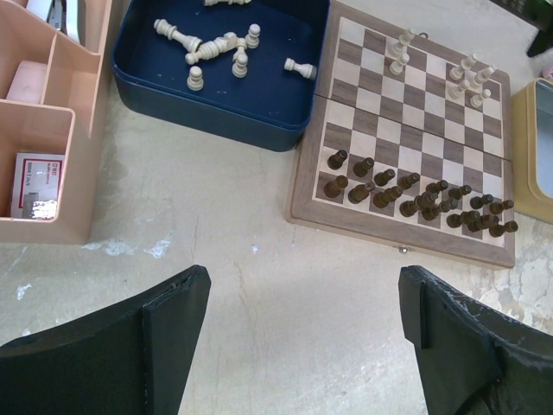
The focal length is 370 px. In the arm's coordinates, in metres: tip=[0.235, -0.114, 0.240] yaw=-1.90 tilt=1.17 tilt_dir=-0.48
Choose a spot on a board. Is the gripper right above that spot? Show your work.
Board: pixel (387, 116)
Going straight down, the gripper lands at: (236, 308)
Error right in the image ≈ 0.154 m
Error up in the image ≈ 0.224 m
Image right, in the arm's axes = (cos(yaw), sin(yaw)) = (cos(-1.90), sin(-1.90)) = (-0.323, -0.946)
Image up, in the arm's axes = (-sin(yaw), cos(yaw)) = (0.946, -0.323)
Move = error right · image right + error up · image up = 0.154 · (-0.323, -0.946) + 0.224 · (0.946, -0.323) = (0.162, -0.218) m
Goal = tip + move = (0.235, -0.114) + (0.162, -0.218) = (0.397, -0.332) m
Length of the move = √(0.162² + (-0.218)²) = 0.272 m
Lined up (within 0.02 m)? 0.272 ≥ 0.02, so no
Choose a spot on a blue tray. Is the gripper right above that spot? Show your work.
Blue tray: pixel (272, 88)
Going straight down, the gripper lands at: (236, 308)
Error right in the image ≈ 0.018 m
Error up in the image ≈ 0.243 m
Image right, in the arm's axes = (cos(yaw), sin(yaw)) = (cos(-1.90), sin(-1.90)) = (-0.323, -0.946)
Image up, in the arm's axes = (-sin(yaw), cos(yaw)) = (0.946, -0.323)
Move = error right · image right + error up · image up = 0.018 · (-0.323, -0.946) + 0.243 · (0.946, -0.323) = (0.224, -0.096) m
Goal = tip + move = (0.235, -0.114) + (0.224, -0.096) = (0.459, -0.210) m
Length of the move = √(0.224² + (-0.096)²) = 0.244 m
Lined up (within 0.02 m)? 0.244 ≥ 0.02, so no
